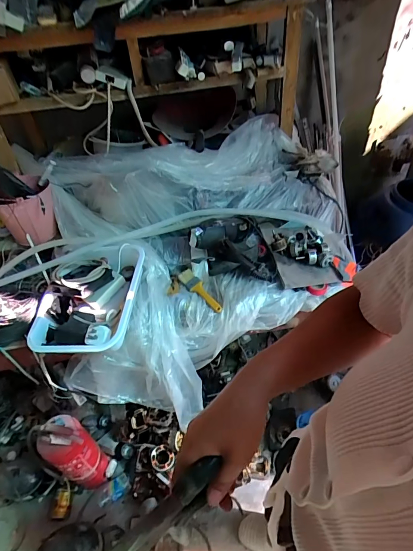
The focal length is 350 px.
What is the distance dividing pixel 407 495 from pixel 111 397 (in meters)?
0.88

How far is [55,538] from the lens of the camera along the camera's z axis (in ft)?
3.39

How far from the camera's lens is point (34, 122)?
1.19 metres

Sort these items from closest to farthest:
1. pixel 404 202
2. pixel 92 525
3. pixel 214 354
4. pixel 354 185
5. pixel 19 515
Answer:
pixel 214 354
pixel 92 525
pixel 19 515
pixel 404 202
pixel 354 185

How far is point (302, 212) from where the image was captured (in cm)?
109.9

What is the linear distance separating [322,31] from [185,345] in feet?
3.65

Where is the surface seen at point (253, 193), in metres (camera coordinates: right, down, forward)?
(0.145, -0.256, 1.081)

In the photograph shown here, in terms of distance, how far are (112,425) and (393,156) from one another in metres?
1.75

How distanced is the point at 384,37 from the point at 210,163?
86.7 centimetres

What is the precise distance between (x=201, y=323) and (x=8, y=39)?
0.82 meters

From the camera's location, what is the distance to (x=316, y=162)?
3.706 feet

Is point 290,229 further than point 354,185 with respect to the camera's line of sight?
No

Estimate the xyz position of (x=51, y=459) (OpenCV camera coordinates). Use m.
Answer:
(-0.453, 0.538, 1.015)

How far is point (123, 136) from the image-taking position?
1145mm

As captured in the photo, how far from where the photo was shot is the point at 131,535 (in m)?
0.29

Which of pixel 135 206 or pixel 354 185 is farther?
pixel 354 185

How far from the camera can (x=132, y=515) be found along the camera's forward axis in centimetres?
116.0

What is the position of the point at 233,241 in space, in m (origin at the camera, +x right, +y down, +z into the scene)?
(0.080, -0.100, 1.031)

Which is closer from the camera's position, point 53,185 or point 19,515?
point 53,185

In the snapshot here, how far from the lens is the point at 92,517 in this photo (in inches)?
44.70

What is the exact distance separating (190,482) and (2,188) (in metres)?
0.90

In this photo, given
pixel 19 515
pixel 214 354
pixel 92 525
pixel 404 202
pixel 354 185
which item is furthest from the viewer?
pixel 354 185

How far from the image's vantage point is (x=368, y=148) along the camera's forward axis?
64.10 inches
